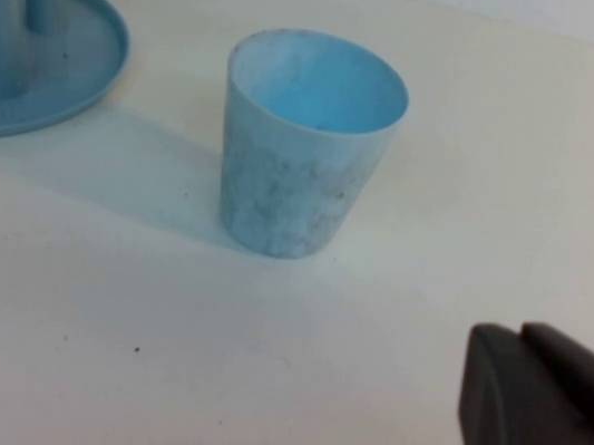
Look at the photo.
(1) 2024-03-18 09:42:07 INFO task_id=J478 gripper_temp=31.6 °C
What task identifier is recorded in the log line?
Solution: The recorded task identifier is J478.
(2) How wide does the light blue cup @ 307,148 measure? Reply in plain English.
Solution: Probably around 69 mm.
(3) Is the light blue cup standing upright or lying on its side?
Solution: The light blue cup is standing upright.
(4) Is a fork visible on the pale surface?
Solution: No, a fork is not visible on the pale surface.
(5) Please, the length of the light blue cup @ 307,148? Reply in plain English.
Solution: Around 105 mm, longest side.
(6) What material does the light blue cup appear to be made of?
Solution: Apparently plastic
